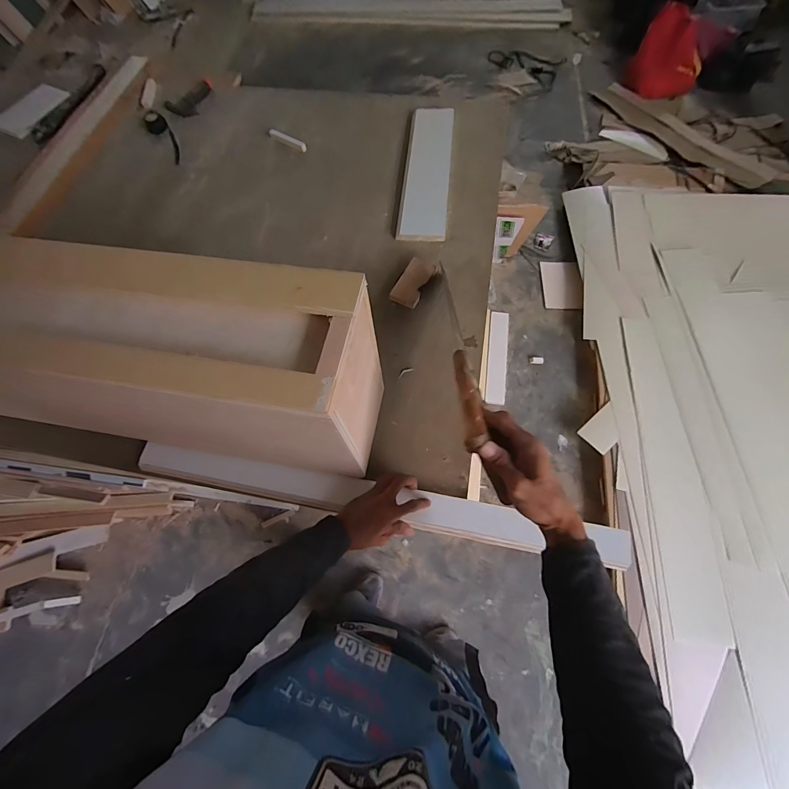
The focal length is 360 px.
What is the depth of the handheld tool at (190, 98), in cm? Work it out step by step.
Edge pixels: (167, 110), (211, 84)
Physical span across the view ≈ 15.3 cm
Span in the image = √((211 - 167)² + (110 - 84)²) = 51 px
Distance = focal length · physical span / span in the image = 360 · 15.3 / 51 = 108.0 cm
